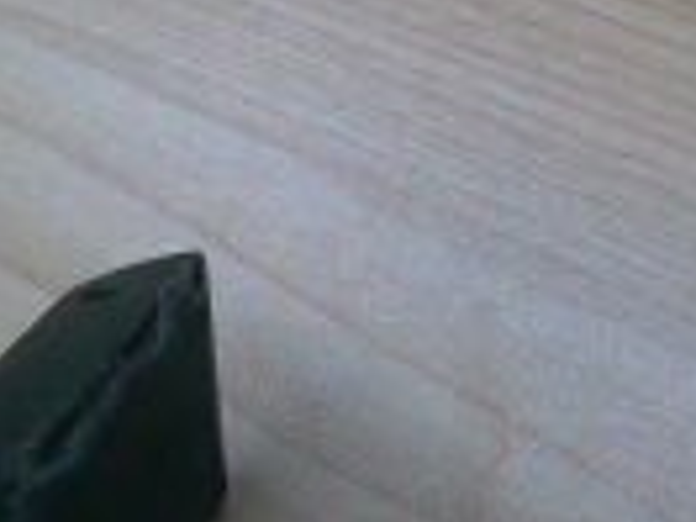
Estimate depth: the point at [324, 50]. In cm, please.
13.1cm, roughly.

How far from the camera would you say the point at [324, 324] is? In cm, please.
11.5cm or so.

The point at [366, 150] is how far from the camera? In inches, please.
Approximately 4.9in.

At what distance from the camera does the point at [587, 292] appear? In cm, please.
About 11.2cm.

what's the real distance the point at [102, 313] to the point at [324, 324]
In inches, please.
Close to 1.4in.

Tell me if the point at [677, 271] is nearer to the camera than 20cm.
Yes.

